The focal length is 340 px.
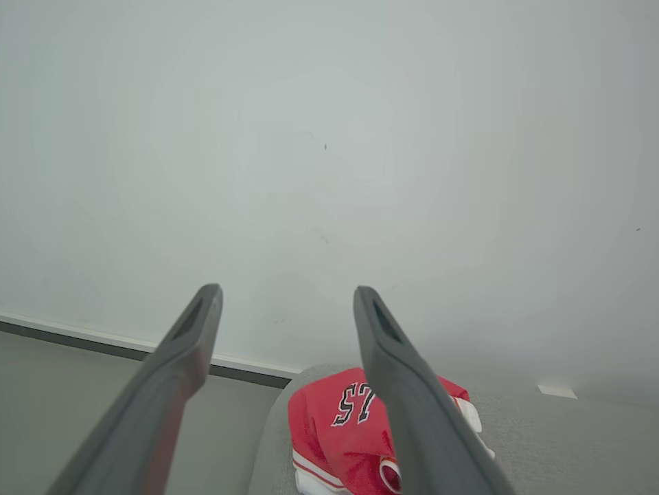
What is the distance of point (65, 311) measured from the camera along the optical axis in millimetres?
744

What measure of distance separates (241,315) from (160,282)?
0.189m

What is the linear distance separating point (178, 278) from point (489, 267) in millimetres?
609

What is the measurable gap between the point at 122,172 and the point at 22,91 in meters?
0.210

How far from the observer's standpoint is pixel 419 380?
0.076m

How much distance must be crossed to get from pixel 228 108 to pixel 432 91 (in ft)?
1.008

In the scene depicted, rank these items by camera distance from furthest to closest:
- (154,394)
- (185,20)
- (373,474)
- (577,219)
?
(577,219) → (185,20) → (373,474) → (154,394)

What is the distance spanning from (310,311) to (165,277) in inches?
12.60

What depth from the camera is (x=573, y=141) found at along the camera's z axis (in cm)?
53.4

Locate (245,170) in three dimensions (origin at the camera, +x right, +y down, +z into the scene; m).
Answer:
(-0.146, -0.131, 0.582)

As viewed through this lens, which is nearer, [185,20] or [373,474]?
[373,474]

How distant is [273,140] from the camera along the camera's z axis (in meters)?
0.559

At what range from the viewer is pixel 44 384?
0.681m

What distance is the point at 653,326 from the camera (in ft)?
2.171

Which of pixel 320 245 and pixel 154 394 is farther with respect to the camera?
pixel 320 245

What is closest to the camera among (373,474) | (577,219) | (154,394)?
(154,394)

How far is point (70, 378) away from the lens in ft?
2.333

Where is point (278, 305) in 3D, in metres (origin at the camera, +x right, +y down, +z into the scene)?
(-0.109, 0.123, 0.702)

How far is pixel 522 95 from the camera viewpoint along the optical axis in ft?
1.685

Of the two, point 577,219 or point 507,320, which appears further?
point 507,320

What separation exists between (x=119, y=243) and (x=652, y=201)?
0.941 m

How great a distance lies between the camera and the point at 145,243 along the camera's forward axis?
0.653 metres

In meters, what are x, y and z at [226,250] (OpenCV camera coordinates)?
(-0.205, 0.006, 0.652)
